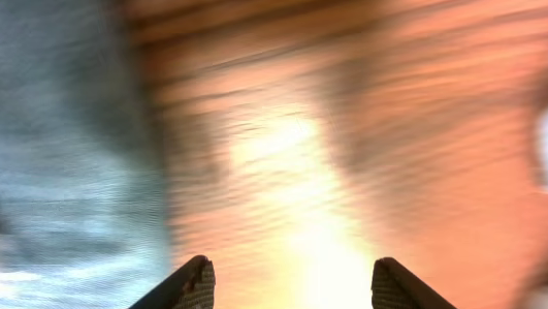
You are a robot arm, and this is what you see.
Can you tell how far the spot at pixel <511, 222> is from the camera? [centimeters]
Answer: 13.1 cm
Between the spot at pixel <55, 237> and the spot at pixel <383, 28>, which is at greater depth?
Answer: the spot at pixel <55, 237>
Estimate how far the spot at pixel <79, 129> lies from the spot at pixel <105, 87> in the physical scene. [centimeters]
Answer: 1.7 cm
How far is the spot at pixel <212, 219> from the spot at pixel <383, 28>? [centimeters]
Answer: 8.4 cm
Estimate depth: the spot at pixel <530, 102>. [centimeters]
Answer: 9.8 cm
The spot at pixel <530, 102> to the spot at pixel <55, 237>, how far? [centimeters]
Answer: 16.6 cm
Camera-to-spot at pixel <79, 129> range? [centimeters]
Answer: 9.8 cm
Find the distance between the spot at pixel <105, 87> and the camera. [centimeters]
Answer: 9.1 cm
